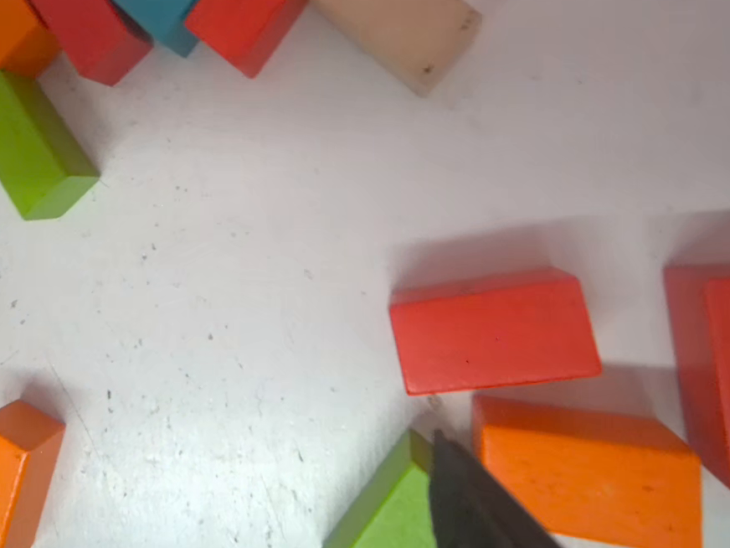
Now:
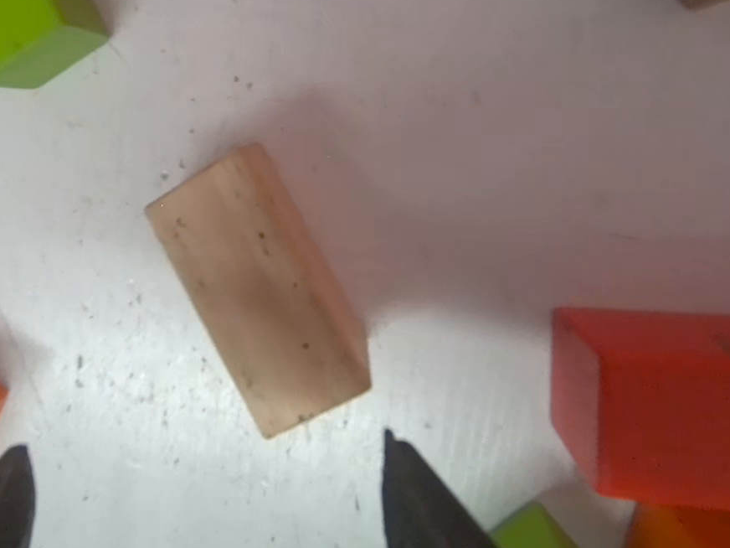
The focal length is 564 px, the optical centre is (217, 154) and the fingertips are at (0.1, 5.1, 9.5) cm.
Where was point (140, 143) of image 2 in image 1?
[126, 239]
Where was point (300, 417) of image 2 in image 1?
[256, 402]
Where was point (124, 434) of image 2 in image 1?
[143, 440]
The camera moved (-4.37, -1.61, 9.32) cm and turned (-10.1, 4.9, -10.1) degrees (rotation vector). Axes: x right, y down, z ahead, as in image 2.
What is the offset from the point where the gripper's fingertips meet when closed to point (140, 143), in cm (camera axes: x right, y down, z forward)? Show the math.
Match in image 1: (126, 239)
Lens distortion: small
With the camera's turn undone = (126, 239) rotated by (10.1, -4.9, 10.1) degrees = (72, 118)
Parallax in x = 72 − 140 = -68 px
Pixels from centre = 72 − 217 = -145 px
Depth = (focal length × move right − pixels from centre × move ahead) ÷ parallax = (564 × (-4.37) − (-145) × 9.32) ÷ (-68) = (-2464.68 − (-1351.4)) ÷ (-68) = -1113.28 ÷ (-68) = 16.4 cm
Right of the camera = (x − centre x) × depth ÷ focal length = (140 − 217) × 16.4 ÷ 564 = -2.2 cm
Down from the camera = (y − centre y) × depth ÷ focal length = (143 − 154) × 16.4 ÷ 564 = -0.3 cm
Offset = (right, down, depth) − fingertips = (-2.2, -0.3, 16.4) − (0.1, 5.1, 9.5) = (-2.3, -5.4, 6.9) cm
Would the fingertips close on that exact spot? no
